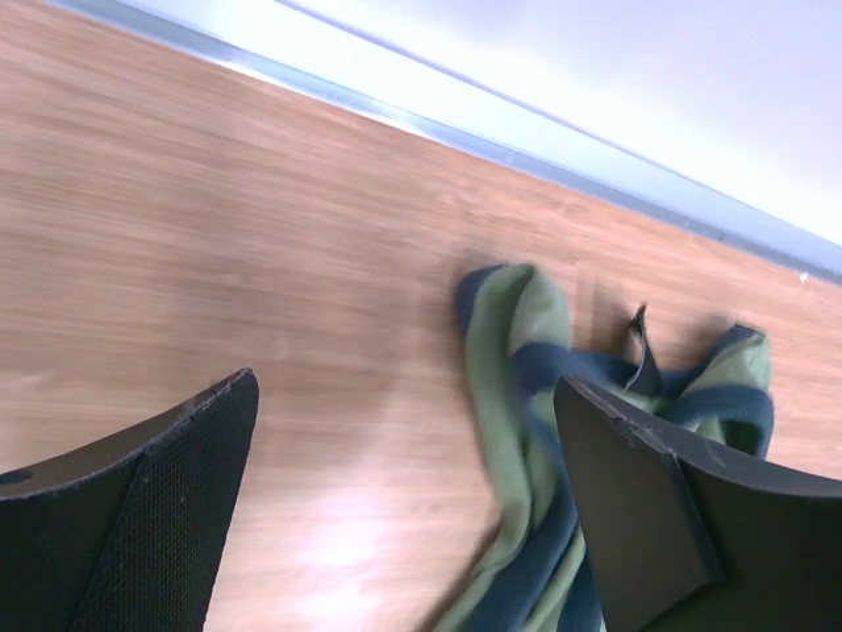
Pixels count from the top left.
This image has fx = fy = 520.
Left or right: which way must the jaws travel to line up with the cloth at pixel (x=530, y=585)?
I'm going with right.
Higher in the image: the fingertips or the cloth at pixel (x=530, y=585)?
The fingertips are higher in the image.
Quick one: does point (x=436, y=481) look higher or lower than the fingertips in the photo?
In the photo, point (x=436, y=481) appears lower than the fingertips.
